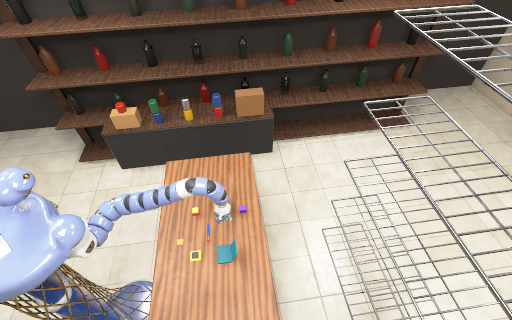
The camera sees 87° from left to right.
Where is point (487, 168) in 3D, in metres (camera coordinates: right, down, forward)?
(3.012, 0.111, 3.523)

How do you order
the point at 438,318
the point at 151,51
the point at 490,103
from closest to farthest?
the point at 438,318
the point at 151,51
the point at 490,103

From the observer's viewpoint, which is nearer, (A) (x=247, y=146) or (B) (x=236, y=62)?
(B) (x=236, y=62)

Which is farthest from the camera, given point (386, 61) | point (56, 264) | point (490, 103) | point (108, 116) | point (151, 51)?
point (490, 103)

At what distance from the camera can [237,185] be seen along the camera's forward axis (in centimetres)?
248.0

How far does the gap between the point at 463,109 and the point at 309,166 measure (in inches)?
113.85

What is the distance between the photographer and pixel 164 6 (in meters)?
2.774

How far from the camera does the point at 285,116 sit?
405.1 cm

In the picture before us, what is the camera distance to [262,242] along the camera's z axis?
2.099 metres

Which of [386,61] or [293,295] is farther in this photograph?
[386,61]

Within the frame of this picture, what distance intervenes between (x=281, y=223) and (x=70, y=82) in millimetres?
2741

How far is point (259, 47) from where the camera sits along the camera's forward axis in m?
3.226

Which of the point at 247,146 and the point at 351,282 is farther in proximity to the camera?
the point at 247,146

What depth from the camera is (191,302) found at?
5.963 feet

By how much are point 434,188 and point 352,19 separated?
225.7 cm

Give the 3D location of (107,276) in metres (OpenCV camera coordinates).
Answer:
(-1.465, 1.150, 2.672)

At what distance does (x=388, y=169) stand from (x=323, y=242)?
1431 mm

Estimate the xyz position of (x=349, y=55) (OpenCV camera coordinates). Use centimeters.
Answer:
(109.9, -122.9, 318.4)

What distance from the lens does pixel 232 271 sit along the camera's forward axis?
1952 mm

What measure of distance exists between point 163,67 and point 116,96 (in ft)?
2.406

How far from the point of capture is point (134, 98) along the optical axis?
3484 millimetres

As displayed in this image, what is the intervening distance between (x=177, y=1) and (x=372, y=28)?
219.6cm

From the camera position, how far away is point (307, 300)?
98.11 inches
